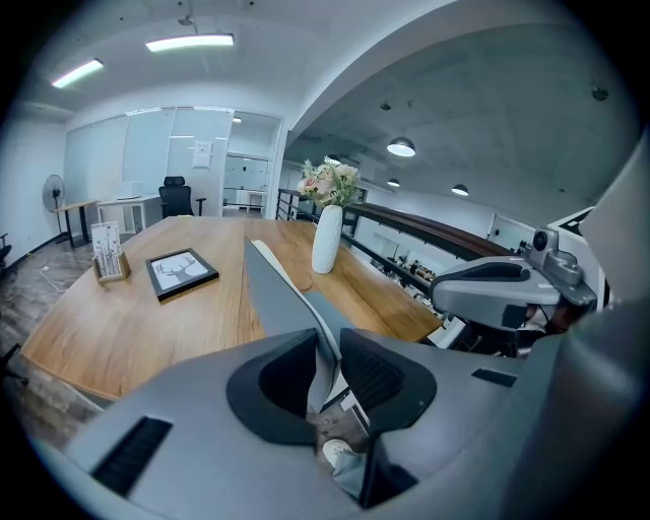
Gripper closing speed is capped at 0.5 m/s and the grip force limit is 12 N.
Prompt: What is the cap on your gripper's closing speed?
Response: My gripper's closing speed is capped at 0.5 m/s.

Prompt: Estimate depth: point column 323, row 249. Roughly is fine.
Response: 436 millimeters

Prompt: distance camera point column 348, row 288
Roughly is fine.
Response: 424 millimeters

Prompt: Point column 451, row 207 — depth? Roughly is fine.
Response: 4191 millimeters

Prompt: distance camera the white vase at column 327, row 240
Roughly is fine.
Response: 425 millimeters

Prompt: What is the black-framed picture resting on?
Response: The wooden table

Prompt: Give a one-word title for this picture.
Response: Office

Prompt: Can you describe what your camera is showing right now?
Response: A fisheye view of a bright office-like room shows a wooden table holding a vase of flowers, a framed picture and a small sign in a stand, with grey robot parts in the foreground and a railing overlooking a lower area.

